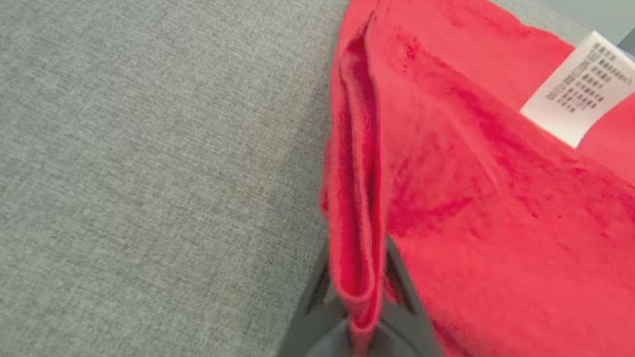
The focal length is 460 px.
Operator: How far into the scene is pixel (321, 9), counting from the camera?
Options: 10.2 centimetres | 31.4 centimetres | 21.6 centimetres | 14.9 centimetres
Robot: 21.6 centimetres
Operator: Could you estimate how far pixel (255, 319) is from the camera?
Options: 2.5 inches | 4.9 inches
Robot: 4.9 inches
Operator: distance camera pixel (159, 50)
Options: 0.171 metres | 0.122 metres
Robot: 0.171 metres
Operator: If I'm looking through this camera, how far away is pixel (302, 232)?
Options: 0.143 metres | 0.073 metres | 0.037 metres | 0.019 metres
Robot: 0.143 metres
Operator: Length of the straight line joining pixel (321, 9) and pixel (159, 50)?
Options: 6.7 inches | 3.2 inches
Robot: 3.2 inches
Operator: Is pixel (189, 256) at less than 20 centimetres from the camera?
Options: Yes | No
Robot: Yes
